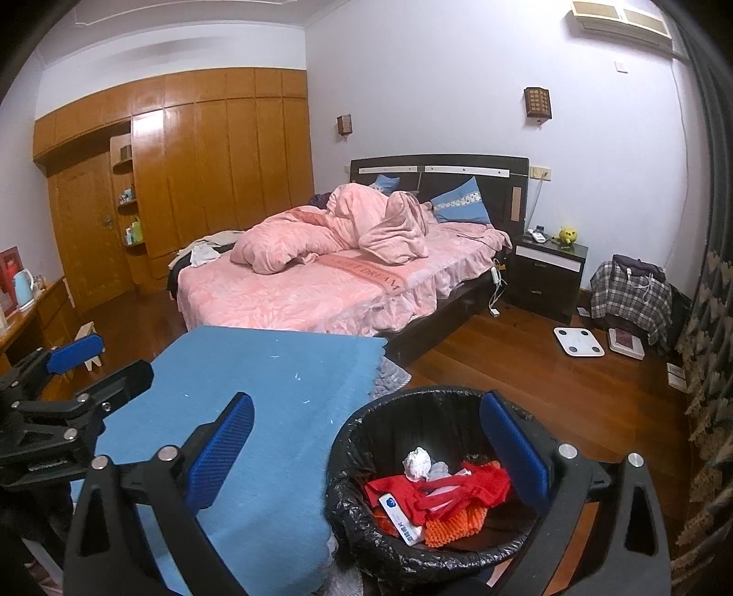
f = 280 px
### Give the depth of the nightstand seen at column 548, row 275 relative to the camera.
152.9 cm or so.

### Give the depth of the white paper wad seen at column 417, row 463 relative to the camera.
42.8 cm or so.

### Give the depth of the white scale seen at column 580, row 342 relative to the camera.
133.7 cm or so.

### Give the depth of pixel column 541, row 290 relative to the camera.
160.4 cm or so.

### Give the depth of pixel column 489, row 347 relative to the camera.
143.1 cm or so.

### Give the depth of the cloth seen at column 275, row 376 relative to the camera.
55.4 cm or so.

